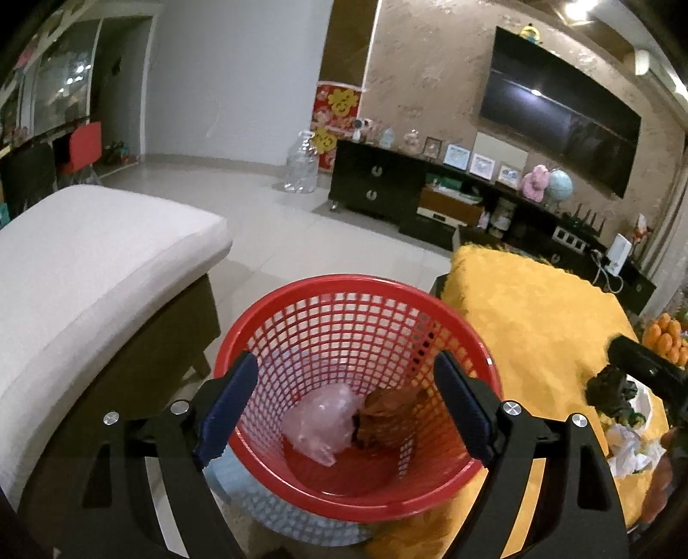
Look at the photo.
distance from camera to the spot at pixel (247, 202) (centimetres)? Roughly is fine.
150 cm
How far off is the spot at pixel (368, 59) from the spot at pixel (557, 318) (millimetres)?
1823 mm
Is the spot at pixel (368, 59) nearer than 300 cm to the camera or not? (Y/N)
Y
